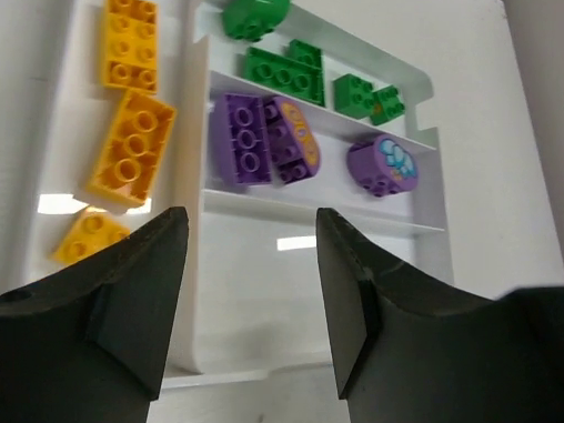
the purple brick at (241, 147) camera depth (cm):
29.2
forward fingertip travel left to the white tray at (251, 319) (cm):
2.5
fingertip approach distance the yellow brick at (96, 230) (cm):
3.6
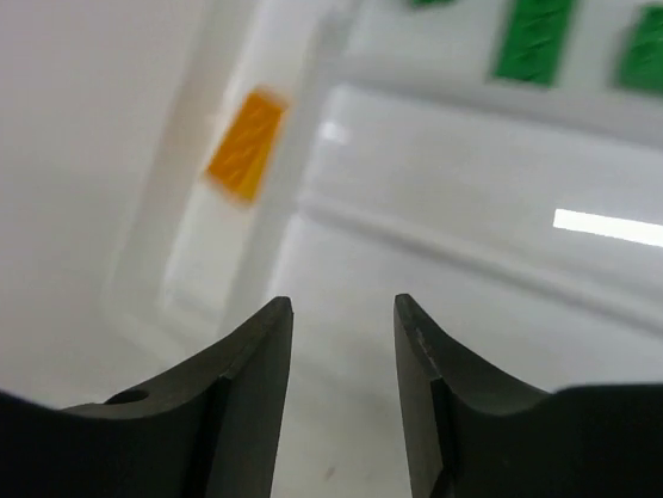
the green brick at (543, 7) camera depth (cm):
22.8
forward fingertip travel left to the orange brick at (239, 164) (cm):
13.9
